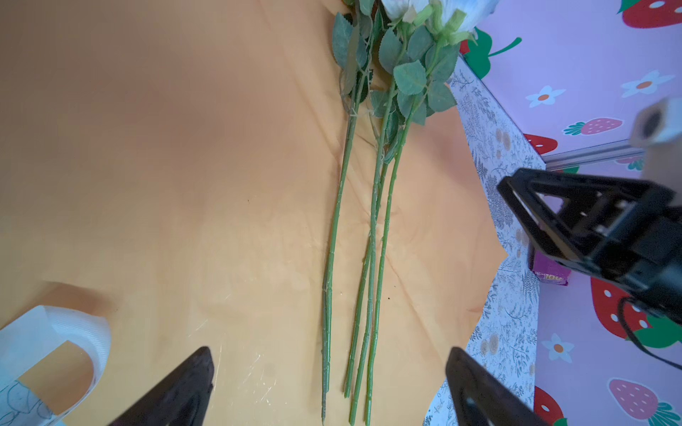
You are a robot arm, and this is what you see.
closest to lens, the point at (x=510, y=250) or the point at (x=60, y=284):
The point at (x=60, y=284).
lens-to-point at (x=310, y=176) distance:
9.8 in.
the point at (x=267, y=130) range from camera:
8.8 in.
the point at (x=264, y=330) observed depth:
8.6 in.
range to the point at (x=304, y=262):
9.6 in.
